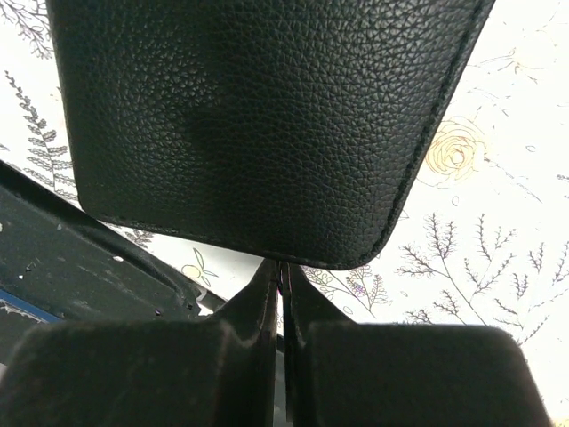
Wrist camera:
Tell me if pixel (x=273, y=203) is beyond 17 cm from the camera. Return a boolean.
False
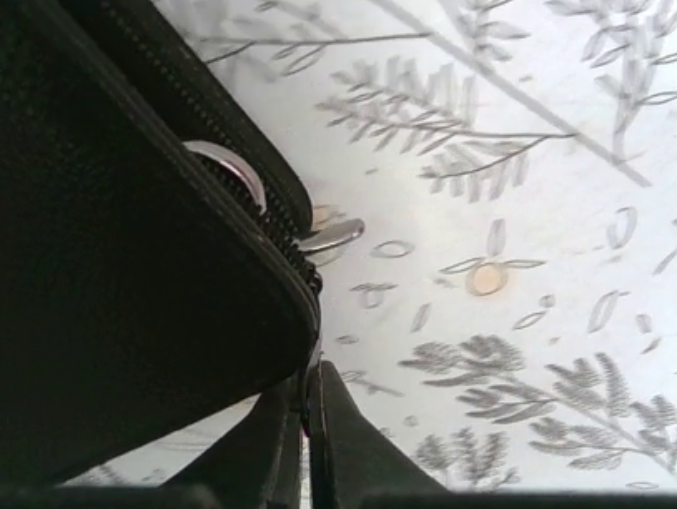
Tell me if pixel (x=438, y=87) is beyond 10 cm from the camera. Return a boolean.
True
